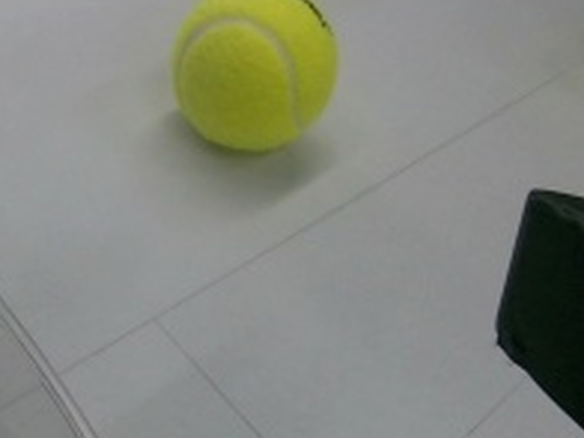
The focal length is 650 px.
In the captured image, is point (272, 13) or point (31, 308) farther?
point (272, 13)

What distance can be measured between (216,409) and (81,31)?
21.0 cm

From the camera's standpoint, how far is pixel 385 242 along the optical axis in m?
0.261

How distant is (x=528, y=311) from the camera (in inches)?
3.74

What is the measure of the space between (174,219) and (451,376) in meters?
0.111

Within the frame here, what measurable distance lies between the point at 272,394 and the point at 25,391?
7.6cm

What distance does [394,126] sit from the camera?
31.6cm

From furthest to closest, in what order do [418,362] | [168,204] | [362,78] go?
[362,78] > [168,204] > [418,362]

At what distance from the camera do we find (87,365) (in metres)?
0.189

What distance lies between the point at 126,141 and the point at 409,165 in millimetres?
123

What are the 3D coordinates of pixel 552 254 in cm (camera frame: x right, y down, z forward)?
(3.3, 0.5, 9.1)

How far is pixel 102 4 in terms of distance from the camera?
13.19 inches

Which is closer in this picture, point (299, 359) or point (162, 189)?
point (299, 359)

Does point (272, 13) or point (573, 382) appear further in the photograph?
point (272, 13)

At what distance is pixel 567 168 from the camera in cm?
32.5

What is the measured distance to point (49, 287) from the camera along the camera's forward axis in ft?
0.673

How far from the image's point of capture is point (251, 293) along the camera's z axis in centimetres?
22.6

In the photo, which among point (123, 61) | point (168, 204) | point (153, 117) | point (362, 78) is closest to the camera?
point (168, 204)

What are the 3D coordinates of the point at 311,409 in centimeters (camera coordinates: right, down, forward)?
(0.6, 5.9, 20.0)

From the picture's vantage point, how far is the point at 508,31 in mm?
408

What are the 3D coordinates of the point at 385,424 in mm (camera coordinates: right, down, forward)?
(28, 64, 204)

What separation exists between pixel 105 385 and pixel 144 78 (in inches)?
6.35

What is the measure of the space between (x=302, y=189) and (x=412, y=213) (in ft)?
0.150
